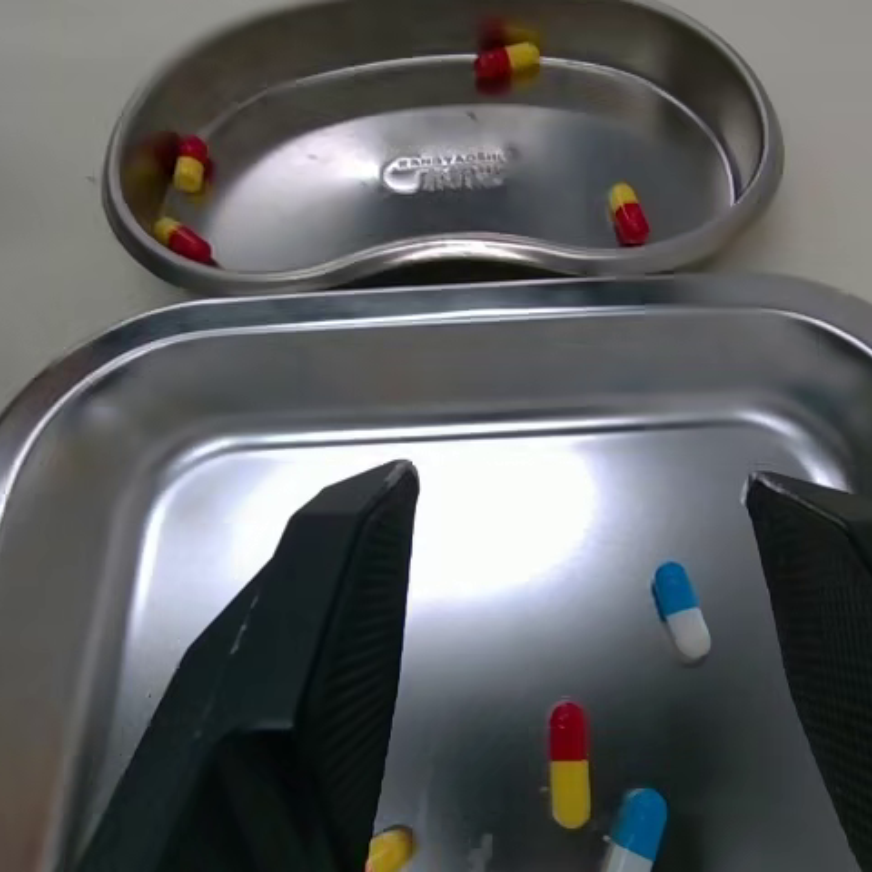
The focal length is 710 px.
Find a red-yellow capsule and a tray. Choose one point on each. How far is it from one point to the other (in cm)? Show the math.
Red-yellow capsule: at (171, 231), depth ≈ 19.4 cm
Tray: at (366, 158), depth ≈ 23.7 cm
Difference in the image plane ≈ 5.7 cm
Depth difference = 23.7 - 19.4 = 4.3 cm
Total distance = sqrt(difference in the image plane^2 + depth difference^2) = sqrt(5.7^2 + 4.3^2) = 7.1 cm
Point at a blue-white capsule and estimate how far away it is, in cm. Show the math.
Position in the image: (676, 600)
Edges: (663, 564), (697, 661)
Apparent size = sqrt((697 - 663)^2 + (661 - 564)^2) = 103 px
Physical size ≈ 2.3 cm
Depth = focal length * physical size / apparent size = 710 * 2.3 / 103 = 15.9 cm
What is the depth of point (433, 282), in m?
0.173
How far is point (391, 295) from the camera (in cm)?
16.7
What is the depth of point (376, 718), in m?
0.077
